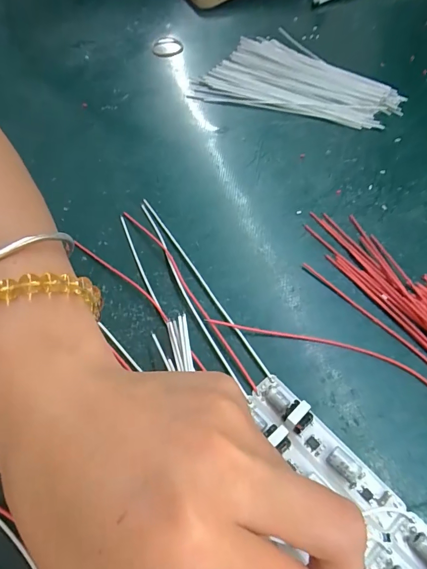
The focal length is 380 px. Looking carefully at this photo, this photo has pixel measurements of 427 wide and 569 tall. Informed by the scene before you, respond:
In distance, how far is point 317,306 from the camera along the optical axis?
0.203 metres

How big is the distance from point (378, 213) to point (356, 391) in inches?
4.47

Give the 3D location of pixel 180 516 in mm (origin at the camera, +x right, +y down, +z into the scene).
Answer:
(-8, 55, 89)

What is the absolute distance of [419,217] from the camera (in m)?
0.228

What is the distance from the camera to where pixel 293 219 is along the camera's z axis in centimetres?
23.4

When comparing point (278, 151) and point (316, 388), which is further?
point (278, 151)

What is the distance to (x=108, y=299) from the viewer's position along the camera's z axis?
0.688ft

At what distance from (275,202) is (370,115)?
0.106m

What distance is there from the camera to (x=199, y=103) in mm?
300

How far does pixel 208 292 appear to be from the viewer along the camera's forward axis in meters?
0.209

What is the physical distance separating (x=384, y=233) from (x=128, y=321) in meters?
0.158

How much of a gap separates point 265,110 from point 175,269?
15.9 cm

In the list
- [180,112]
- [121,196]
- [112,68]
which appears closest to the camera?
[121,196]

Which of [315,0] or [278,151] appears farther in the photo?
[315,0]

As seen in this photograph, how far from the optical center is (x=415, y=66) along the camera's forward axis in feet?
0.990

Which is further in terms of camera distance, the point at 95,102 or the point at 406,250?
the point at 95,102

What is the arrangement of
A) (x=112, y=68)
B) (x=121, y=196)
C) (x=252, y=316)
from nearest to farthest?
1. (x=252, y=316)
2. (x=121, y=196)
3. (x=112, y=68)

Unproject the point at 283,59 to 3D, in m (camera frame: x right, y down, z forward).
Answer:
(0.057, -0.184, 0.308)

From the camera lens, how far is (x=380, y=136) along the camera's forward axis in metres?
0.264

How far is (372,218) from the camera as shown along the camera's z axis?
0.229m

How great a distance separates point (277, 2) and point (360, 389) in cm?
35.7

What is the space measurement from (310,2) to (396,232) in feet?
0.881

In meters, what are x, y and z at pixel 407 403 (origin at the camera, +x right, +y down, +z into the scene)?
(0.089, 0.055, 0.174)
